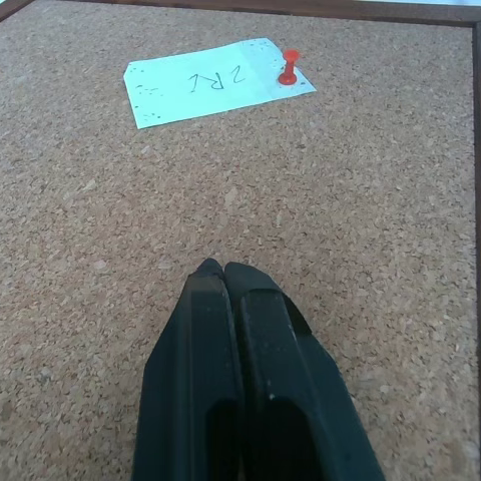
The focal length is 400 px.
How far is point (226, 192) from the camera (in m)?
0.129
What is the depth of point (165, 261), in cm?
11.4
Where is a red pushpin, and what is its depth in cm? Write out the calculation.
Position in the image: (289, 68)
Edge pixels: (286, 86), (291, 49)
Size in the image = sqrt((291 - 286)^2 + (86 - 49)^2) = 37 px
Actual size ≈ 1.5 cm
Depth = focal length * actual size / size in the image = 400 * 1.5 / 37 = 16.2 cm
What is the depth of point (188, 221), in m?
0.122
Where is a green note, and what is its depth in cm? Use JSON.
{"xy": [207, 82], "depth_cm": 17.4}
